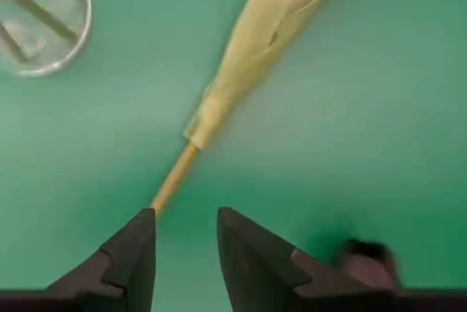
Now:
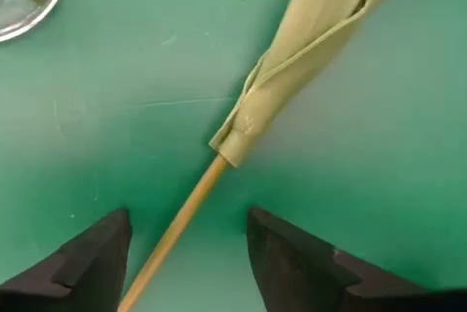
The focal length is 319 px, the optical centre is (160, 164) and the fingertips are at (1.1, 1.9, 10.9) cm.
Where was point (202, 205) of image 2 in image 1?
[178, 184]
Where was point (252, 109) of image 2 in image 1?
[211, 108]
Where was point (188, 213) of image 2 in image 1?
[166, 192]
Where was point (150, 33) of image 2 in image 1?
[144, 66]
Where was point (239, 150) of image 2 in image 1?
[203, 137]
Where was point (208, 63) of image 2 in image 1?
[180, 85]
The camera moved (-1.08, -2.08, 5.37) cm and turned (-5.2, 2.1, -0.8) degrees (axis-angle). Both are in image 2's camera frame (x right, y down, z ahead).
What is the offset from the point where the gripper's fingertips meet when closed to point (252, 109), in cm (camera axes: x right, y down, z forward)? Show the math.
Same point in image 1: (211, 108)
Lens distortion: small
With the camera's turn undone = (211, 108) rotated by (5.2, -2.1, 0.8) degrees = (201, 79)
Shift in x = 201 - 252 = -51 px
Pixels from centre = 201 - 160 = 41 px
Depth = (focal length × move right - pixels from centre × move ahead) / shift = (319 × (-1.08) - 41 × 5.37) / (-51) = (-344.52 - 220.17) / (-51) = -564.69 / (-51) = 11.1 cm
Right of the camera = (x - centre x) × depth / focal length = (252 - 160) × 11.1 / 319 = 3.2 cm
Down from the camera = (y - centre y) × depth / focal length = (109 - 164) × 11.1 / 319 = -1.9 cm
From the fingertips = (right, down, depth) - fingertips = (3.2, -1.9, 11.1) - (1.1, 1.9, 10.9) = (2.1, -3.8, 0.2) cm
Would closing now pinch that exact spot? no
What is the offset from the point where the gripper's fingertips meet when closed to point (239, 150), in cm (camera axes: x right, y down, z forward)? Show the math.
Same point in image 1: (203, 137)
Lens distortion: small
With the camera's turn undone = (203, 137) rotated by (5.2, -2.1, 0.8) degrees = (192, 108)
Shift in x = 192 - 239 = -47 px
Pixels from centre = 192 - 160 = 32 px
Depth = (focal length × move right - pixels from centre × move ahead) / shift = (319 × (-1.08) - 32 × 5.37) / (-47) = (-344.52 - 171.84) / (-47) = -516.36 / (-47) = 11.0 cm
Right of the camera = (x - centre x) × depth / focal length = (239 - 160) × 11.0 / 319 = 2.7 cm
Down from the camera = (y - centre y) × depth / focal length = (150 - 164) × 11.0 / 319 = -0.5 cm
From the fingertips = (right, down, depth) - fingertips = (2.7, -0.5, 11.0) - (1.1, 1.9, 10.9) = (1.6, -2.4, 0.1) cm
Would closing now pinch that exact spot? no
